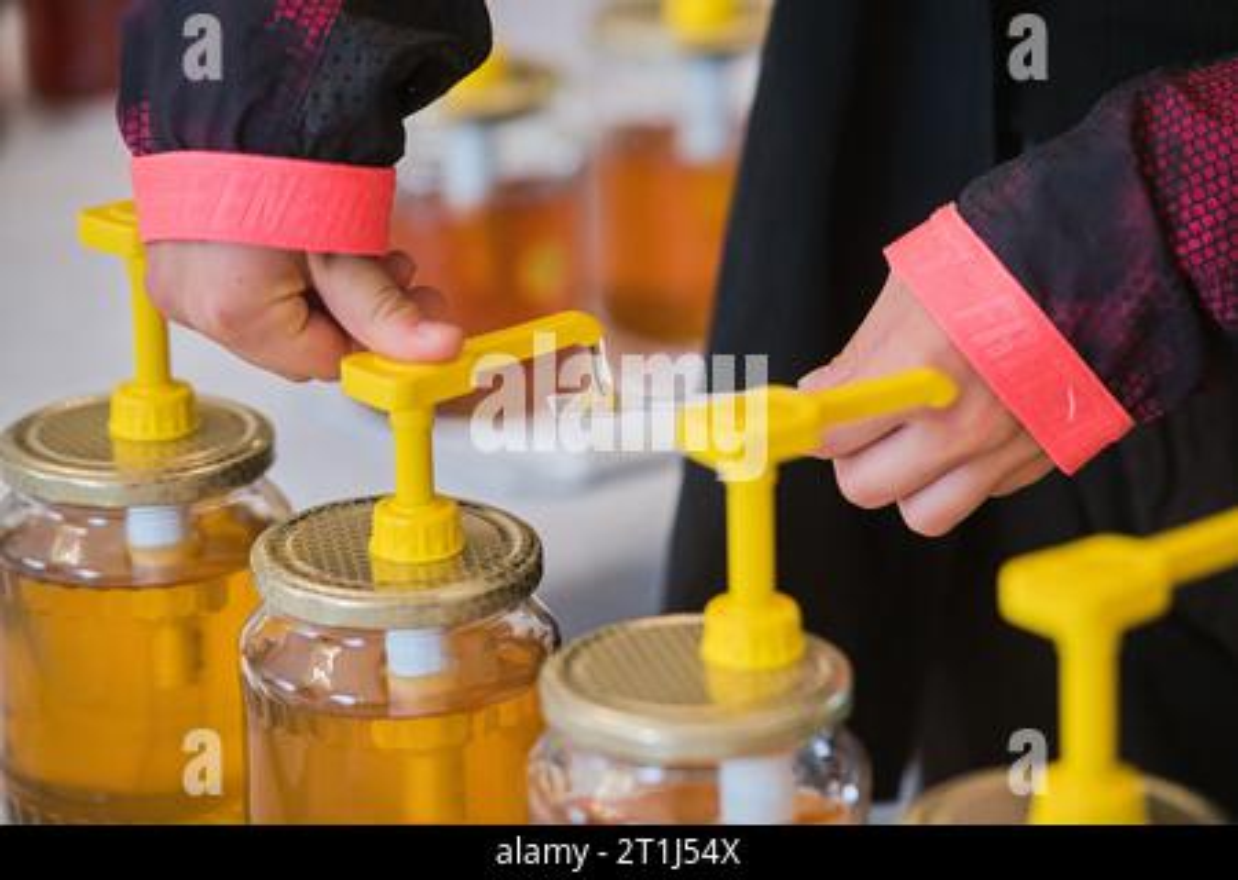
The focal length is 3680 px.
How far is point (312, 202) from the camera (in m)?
1.15
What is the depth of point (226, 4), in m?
1.16
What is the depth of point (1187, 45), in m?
1.31
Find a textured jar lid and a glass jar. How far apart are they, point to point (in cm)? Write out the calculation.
Textured jar lid: pixel (1013, 809), depth ≈ 94.4 cm
Glass jar: pixel (694, 735), depth ≈ 93.1 cm
Gap across the image ≈ 8.4 cm
Depth gap = 94.4 - 93.1 = 1.3 cm
Total distance = √(gap across the image² + depth gap²) = √(8.4² + 1.3²) = 8.5 cm
